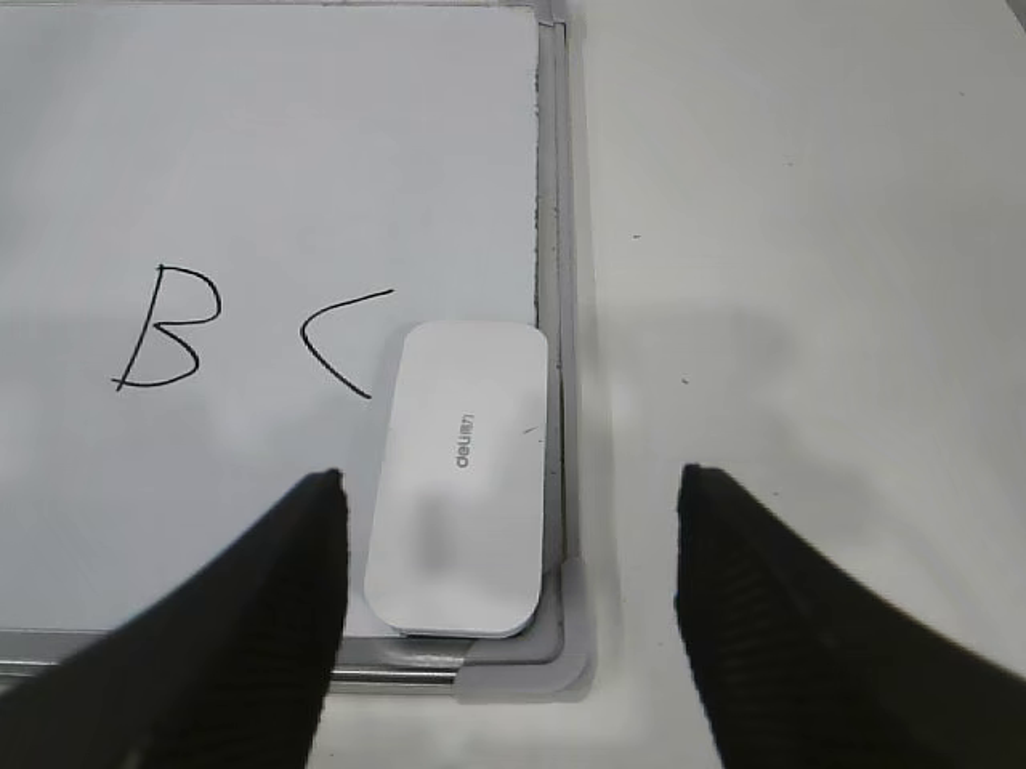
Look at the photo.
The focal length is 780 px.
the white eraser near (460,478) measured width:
6cm
